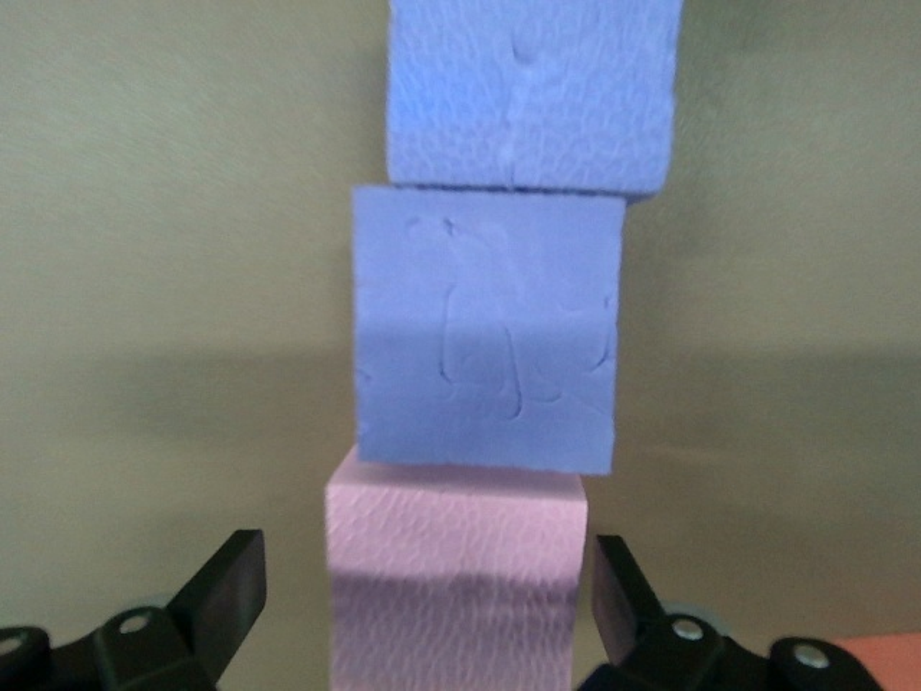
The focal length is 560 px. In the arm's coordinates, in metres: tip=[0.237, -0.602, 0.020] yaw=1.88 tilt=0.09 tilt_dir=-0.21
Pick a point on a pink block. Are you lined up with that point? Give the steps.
Pink block: at (455, 582)
Going straight down, the gripper lands at: (430, 562)
Gap right in the picture ≈ 0.008 m
Gap up in the picture ≈ 0.010 m (measured in the arm's xy plane; from this camera angle, the point appears below the landing spot)
Picture right, in the arm's axes = (cos(yaw), sin(yaw)) = (cos(1.88), sin(1.88)) = (-0.304, 0.953)
Picture up, in the arm's axes = (-sin(yaw), cos(yaw)) = (-0.953, -0.304)
Move = gap right × picture right + gap up × picture up = 0.008 × (-0.304, 0.953) + 0.010 × (-0.953, -0.304) = (-0.012, 0.005) m
Goal = tip + move = (0.237, -0.602) + (-0.012, 0.005) = (0.225, -0.597) m
Distance to move = √((-0.012)² + 0.005²) = 0.013 m
Lined up (within 0.02 m)? 0.013 < 0.02, so yes
